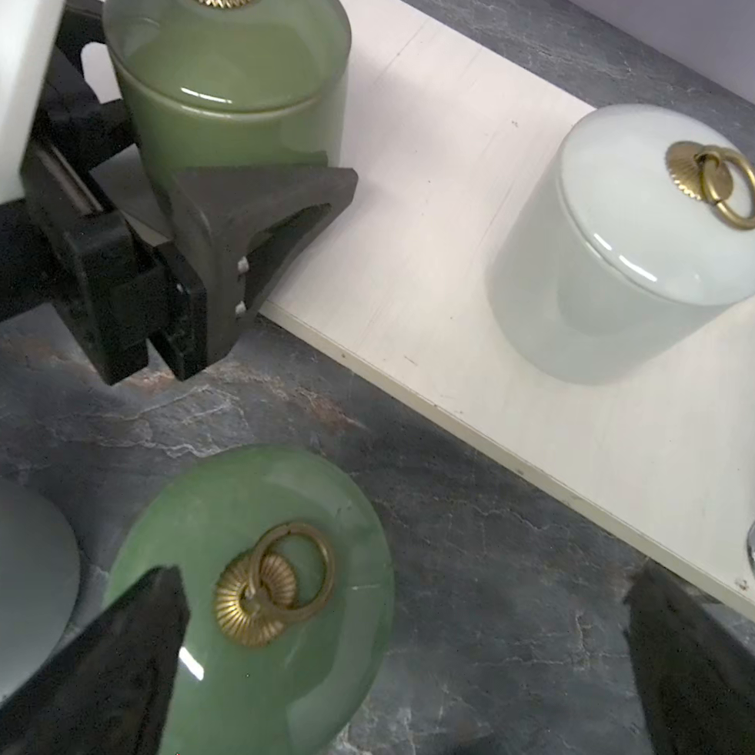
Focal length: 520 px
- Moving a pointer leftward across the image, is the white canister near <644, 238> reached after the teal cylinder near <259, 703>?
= no
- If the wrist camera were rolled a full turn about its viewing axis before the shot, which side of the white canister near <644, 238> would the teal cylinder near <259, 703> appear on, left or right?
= left
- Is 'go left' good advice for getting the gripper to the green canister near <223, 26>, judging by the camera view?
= yes
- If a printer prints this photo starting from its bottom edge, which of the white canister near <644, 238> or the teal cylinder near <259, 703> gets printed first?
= the teal cylinder
